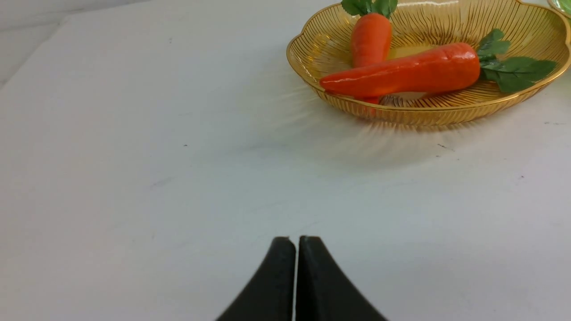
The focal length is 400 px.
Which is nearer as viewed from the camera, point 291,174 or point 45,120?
point 291,174

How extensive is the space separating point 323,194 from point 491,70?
0.193 metres

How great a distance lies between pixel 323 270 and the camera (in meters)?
0.094

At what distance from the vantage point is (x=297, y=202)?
0.301 m

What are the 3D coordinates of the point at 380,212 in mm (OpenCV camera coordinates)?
(65, 33, 284)

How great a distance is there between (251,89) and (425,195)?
22.3 centimetres

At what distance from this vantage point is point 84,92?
0.478m

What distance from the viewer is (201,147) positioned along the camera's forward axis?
36.8 cm

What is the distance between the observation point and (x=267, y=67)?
1.525ft

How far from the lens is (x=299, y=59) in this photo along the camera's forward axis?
15.86 inches

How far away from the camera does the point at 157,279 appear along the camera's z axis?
0.873 ft

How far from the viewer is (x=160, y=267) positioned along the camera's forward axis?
0.897ft

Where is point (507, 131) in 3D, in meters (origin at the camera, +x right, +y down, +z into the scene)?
(0.180, -0.028, 0.332)

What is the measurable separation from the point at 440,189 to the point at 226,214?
158 millimetres

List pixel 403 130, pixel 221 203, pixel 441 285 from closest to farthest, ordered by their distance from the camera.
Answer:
pixel 441 285 < pixel 221 203 < pixel 403 130

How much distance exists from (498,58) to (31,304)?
437mm

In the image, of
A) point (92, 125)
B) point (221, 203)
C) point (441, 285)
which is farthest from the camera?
point (92, 125)

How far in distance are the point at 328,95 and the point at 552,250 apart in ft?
0.616

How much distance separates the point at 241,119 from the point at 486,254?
0.796 feet

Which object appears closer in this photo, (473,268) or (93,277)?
(473,268)

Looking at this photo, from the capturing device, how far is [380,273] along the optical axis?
0.248 meters

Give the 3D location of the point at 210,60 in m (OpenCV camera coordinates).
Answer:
(-0.095, -0.130, 0.498)

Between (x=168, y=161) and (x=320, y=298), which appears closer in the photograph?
(x=320, y=298)
